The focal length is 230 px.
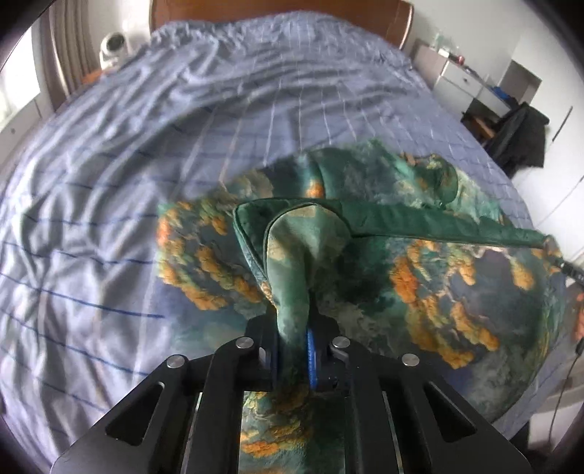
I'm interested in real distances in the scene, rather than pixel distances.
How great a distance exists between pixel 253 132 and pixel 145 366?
318 millimetres

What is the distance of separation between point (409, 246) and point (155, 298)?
22.7cm

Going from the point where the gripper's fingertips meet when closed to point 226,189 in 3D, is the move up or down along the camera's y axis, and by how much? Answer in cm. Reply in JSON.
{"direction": "up", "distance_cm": 8.2}

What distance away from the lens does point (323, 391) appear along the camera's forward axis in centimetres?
6.2

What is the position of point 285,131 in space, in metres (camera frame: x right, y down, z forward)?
(-0.006, -0.166, 0.316)

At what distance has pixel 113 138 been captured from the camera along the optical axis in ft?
0.86

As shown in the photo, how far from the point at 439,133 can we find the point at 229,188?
59.2cm

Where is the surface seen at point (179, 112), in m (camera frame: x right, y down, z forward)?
(-0.173, -0.200, 0.281)

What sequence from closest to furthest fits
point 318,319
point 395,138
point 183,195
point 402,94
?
1. point 318,319
2. point 183,195
3. point 395,138
4. point 402,94

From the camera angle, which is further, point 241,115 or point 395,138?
point 395,138

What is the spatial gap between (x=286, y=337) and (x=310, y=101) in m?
0.44

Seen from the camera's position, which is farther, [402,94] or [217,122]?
[402,94]

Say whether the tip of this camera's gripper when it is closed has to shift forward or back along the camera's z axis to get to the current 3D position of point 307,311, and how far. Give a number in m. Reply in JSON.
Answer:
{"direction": "back", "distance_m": 0.035}

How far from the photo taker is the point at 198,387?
6.0 cm

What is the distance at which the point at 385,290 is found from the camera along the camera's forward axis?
0.540ft

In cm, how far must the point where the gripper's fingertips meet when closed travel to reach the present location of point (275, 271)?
3.1

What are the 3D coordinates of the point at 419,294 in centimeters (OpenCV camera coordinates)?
(10.9, 4.6, 16.4)

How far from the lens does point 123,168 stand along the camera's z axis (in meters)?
0.22

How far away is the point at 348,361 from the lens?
0.07 meters

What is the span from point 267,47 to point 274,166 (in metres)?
0.93

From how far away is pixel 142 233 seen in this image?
0.20 meters

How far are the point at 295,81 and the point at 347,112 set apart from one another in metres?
0.17

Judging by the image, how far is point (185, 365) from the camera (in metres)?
0.06

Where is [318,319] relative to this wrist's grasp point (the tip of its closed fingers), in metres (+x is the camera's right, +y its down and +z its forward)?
(0.013, 0.000, -0.038)

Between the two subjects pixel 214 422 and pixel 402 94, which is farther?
pixel 402 94

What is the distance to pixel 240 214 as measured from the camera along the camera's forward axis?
156mm

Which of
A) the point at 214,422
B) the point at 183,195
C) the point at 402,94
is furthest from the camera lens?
the point at 402,94
